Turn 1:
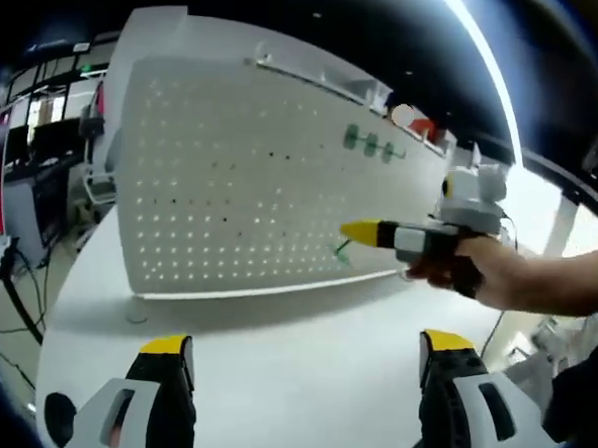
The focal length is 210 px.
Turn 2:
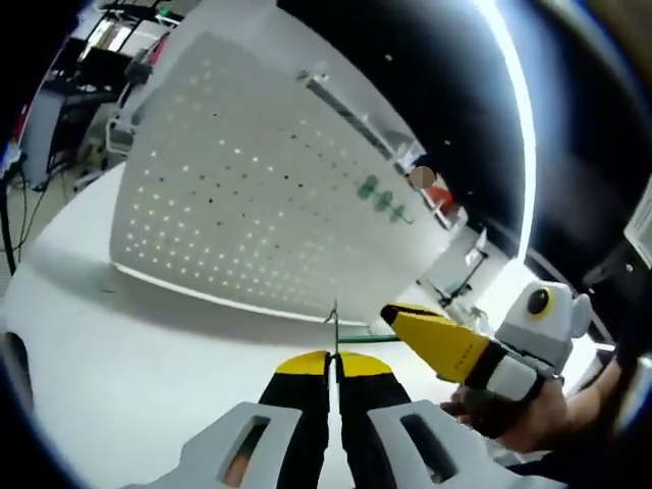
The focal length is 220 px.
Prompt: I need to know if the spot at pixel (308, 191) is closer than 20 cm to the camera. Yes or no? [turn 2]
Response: No

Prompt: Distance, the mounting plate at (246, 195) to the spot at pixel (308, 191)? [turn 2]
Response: About 9 cm

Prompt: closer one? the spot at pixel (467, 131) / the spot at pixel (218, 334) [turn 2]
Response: The spot at pixel (218, 334)

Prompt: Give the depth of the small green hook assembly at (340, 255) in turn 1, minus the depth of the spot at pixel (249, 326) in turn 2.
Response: 9 cm

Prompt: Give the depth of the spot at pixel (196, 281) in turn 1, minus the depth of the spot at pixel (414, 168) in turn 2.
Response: -266 cm

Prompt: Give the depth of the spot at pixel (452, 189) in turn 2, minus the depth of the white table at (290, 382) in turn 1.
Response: 375 cm

